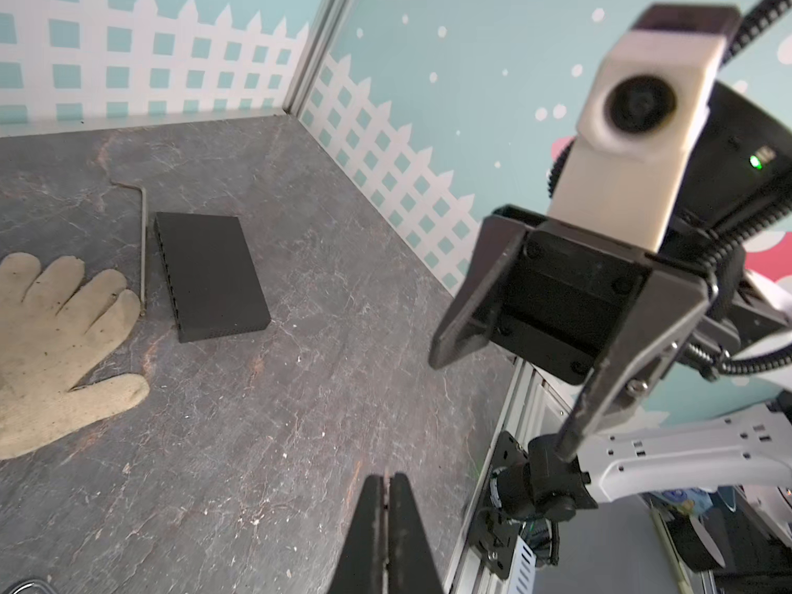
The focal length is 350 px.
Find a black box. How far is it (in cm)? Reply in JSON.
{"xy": [211, 276], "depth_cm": 42.6}
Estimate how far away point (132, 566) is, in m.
0.284
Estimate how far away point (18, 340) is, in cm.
31.1
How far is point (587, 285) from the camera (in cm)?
16.2
